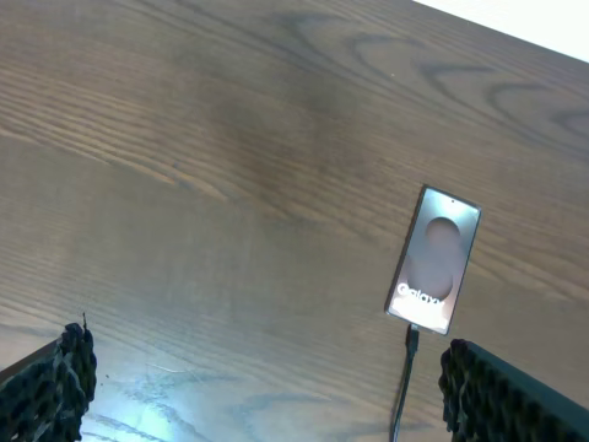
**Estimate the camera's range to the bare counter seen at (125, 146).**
18 inches

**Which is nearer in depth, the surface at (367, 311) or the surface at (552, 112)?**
the surface at (367, 311)

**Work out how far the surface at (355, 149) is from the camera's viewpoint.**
20 inches

